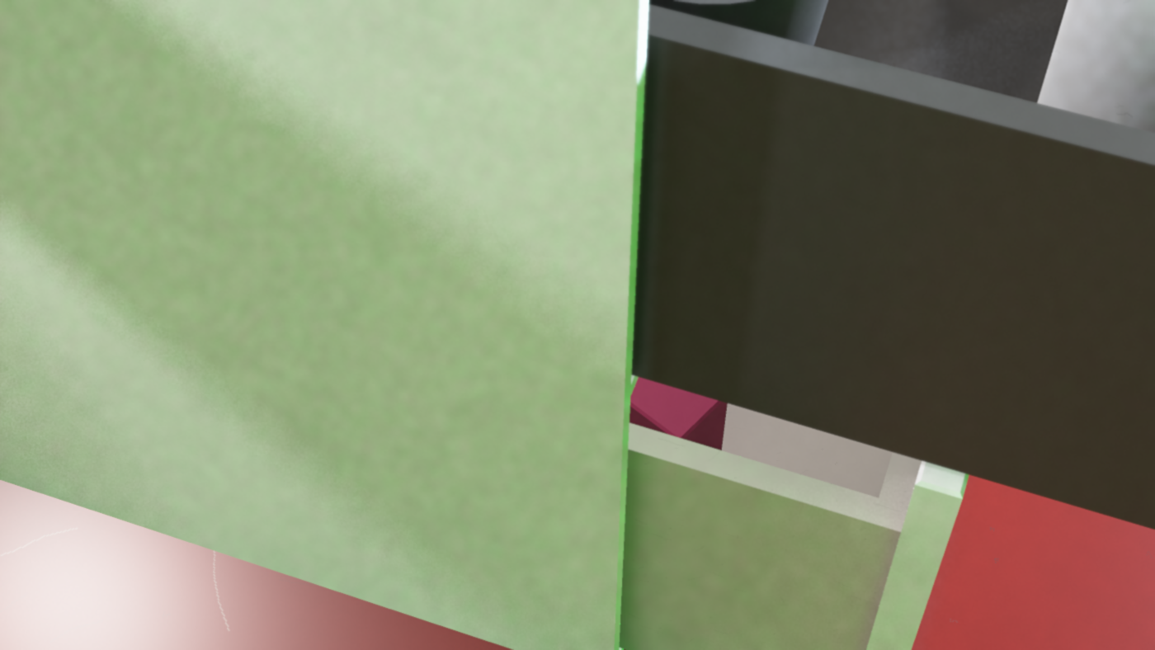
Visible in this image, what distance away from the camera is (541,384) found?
468mm

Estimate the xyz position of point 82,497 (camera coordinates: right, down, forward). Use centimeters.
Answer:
(-16.8, 5.8, 62.7)

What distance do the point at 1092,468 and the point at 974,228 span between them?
8.3 centimetres

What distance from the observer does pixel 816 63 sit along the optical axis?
1.197 ft

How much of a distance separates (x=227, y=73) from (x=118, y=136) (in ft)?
0.161

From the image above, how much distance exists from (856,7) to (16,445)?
30.6 cm

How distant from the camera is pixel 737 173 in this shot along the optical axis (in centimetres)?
39.3

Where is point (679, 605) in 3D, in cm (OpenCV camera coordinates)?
(3.1, 8.5, 56.0)

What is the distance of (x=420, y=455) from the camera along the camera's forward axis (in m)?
0.520

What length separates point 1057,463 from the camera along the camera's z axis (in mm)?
435

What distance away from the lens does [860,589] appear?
20.24 inches

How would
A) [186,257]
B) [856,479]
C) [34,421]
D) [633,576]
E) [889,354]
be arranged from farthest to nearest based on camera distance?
[856,479] > [34,421] > [633,576] > [186,257] > [889,354]

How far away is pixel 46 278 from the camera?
0.514 meters

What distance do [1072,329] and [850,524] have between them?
4.40 inches

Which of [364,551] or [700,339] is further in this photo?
[364,551]

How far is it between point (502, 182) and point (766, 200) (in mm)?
58

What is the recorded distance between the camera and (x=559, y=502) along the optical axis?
1.685 feet

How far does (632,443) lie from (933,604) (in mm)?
165

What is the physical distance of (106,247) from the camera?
0.489 m

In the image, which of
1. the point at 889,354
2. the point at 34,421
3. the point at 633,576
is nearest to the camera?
the point at 889,354

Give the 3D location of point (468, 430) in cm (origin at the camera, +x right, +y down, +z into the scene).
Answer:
(-2.9, 2.9, 50.0)

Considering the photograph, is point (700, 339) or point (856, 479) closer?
point (700, 339)
